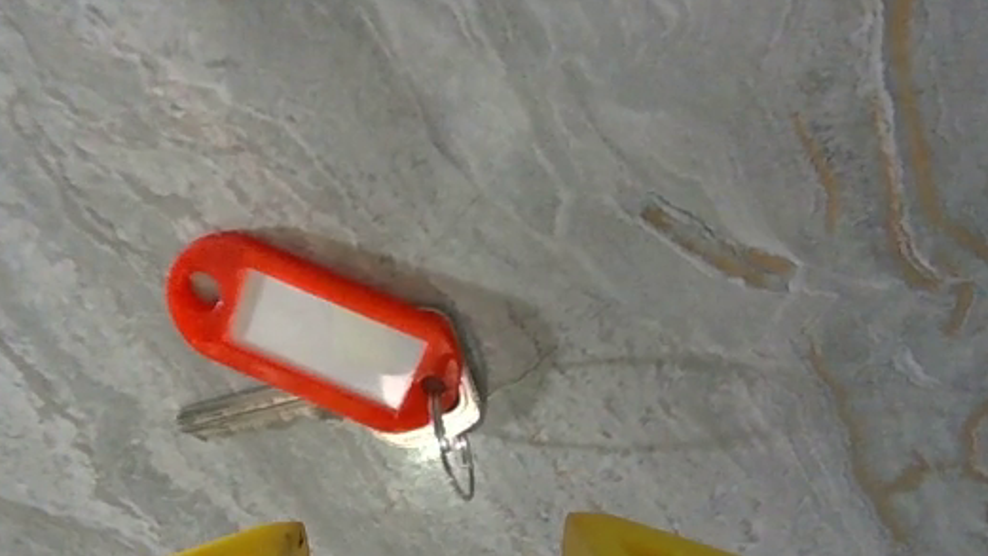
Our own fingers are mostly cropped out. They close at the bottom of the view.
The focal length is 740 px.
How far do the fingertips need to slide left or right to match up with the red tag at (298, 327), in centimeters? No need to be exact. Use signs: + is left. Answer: 2
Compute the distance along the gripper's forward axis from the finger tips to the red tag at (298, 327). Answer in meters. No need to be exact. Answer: 0.03
